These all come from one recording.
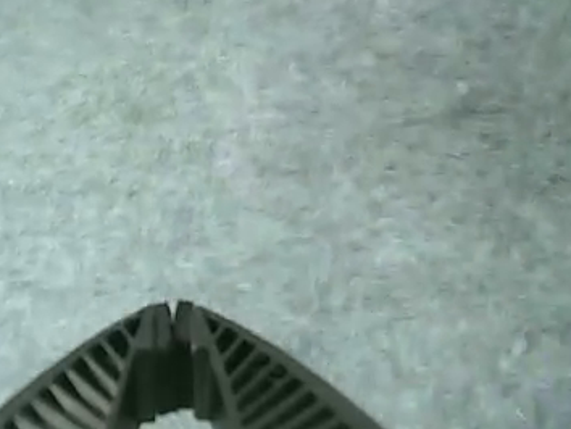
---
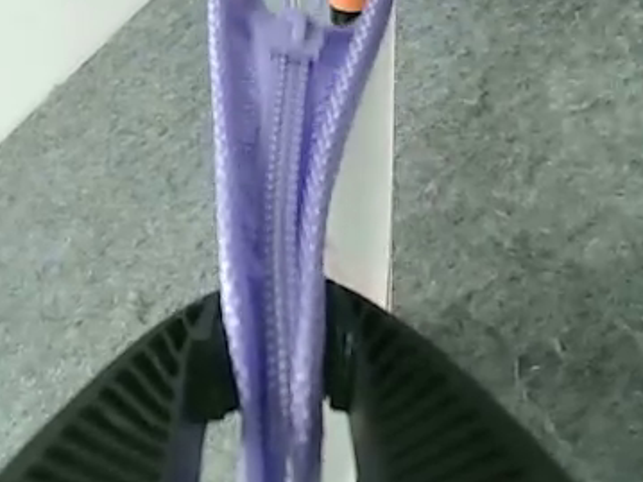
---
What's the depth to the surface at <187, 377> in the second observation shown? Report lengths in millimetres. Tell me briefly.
Roughly 110 millimetres.
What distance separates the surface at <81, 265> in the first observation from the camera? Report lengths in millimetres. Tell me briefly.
The camera is 284 millimetres from the surface at <81, 265> in the first observation.
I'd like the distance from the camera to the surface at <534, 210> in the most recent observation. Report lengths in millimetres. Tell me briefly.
Its depth is about 298 millimetres.
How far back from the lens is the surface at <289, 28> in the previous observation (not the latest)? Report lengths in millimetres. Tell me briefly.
Approximately 291 millimetres.
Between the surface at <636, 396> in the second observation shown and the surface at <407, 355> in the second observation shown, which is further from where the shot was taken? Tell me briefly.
That would be the surface at <636, 396> in the second observation shown.
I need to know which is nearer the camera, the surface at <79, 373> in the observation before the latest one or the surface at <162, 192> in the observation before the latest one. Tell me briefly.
That would be the surface at <79, 373> in the observation before the latest one.
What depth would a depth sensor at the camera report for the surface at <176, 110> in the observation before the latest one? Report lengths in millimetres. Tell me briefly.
Roughly 288 millimetres.
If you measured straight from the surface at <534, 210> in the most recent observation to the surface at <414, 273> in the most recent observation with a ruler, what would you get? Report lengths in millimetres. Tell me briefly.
Around 49 millimetres.
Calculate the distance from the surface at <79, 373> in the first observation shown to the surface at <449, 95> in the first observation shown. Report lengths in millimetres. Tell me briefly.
214 millimetres
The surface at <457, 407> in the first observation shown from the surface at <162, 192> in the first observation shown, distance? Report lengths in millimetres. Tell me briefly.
Somewhere around 137 millimetres.
